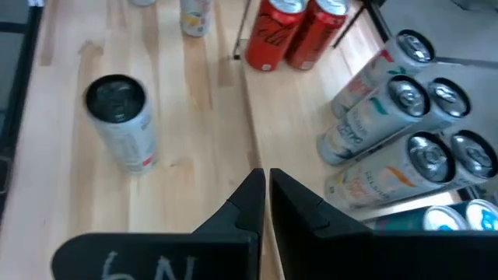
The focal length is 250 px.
the tall can at <117, 101>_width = 5.4 centimeters
the slim can at <408, 169> aperture needed = 5.5 centimeters
the slim can at <408, 169> longest dimension = 15.7 centimeters
